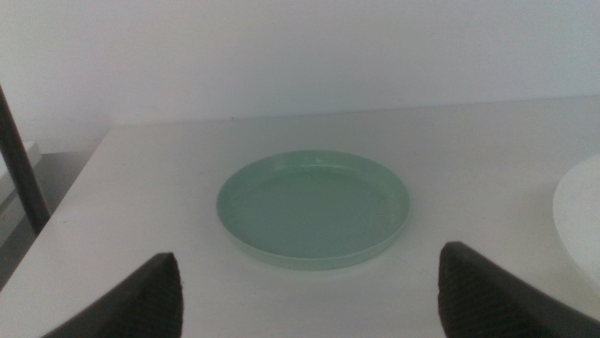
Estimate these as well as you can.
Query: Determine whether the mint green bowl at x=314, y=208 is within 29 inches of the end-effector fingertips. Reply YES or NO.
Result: YES
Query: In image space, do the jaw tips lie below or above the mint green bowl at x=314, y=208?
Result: below
